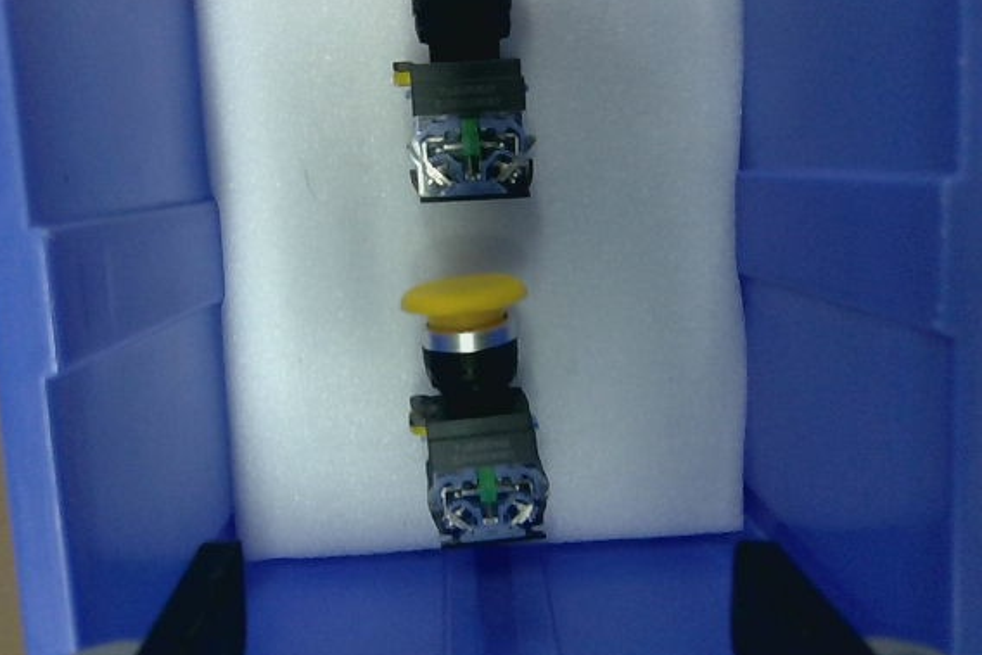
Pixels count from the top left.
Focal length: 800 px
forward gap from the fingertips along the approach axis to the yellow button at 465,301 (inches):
3.0
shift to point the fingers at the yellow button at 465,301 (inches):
left 0.1 / up 1.6
